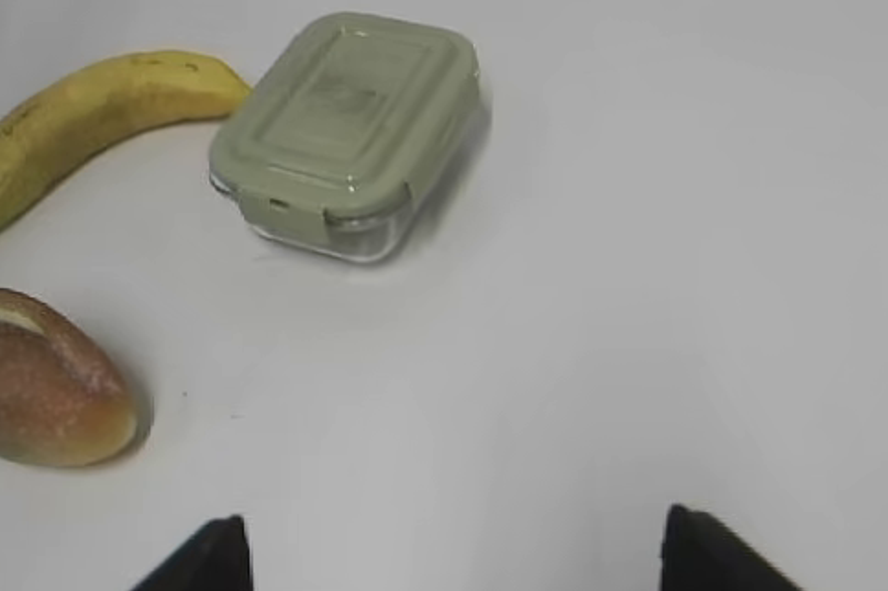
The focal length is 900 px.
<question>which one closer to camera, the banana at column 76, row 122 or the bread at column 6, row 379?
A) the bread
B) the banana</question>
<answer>A</answer>
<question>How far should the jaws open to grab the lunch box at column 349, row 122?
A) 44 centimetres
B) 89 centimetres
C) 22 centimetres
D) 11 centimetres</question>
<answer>D</answer>
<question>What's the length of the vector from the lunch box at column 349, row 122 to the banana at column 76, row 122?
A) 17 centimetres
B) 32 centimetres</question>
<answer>A</answer>
